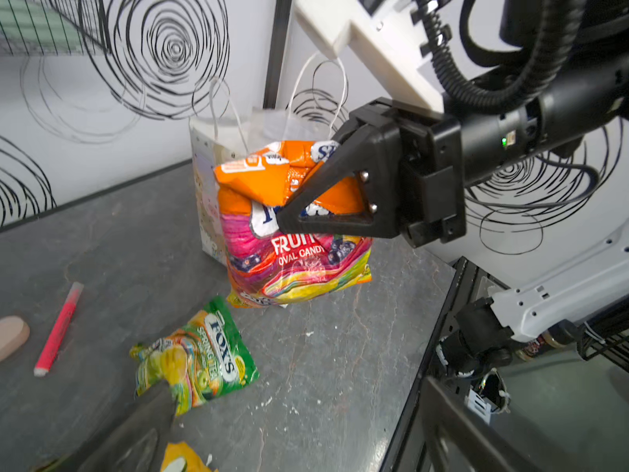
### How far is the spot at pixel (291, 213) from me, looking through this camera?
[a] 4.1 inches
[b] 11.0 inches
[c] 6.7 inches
[c]

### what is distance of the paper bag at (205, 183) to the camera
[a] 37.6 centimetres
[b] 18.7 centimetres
[a]

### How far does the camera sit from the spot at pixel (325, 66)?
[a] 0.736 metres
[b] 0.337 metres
[a]

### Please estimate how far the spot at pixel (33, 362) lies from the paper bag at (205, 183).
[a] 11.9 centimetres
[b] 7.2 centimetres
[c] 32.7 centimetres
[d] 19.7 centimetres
[c]

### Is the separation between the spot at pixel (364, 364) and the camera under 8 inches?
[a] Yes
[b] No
[b]

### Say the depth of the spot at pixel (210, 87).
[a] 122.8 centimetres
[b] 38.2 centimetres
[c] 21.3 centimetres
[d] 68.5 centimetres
[d]

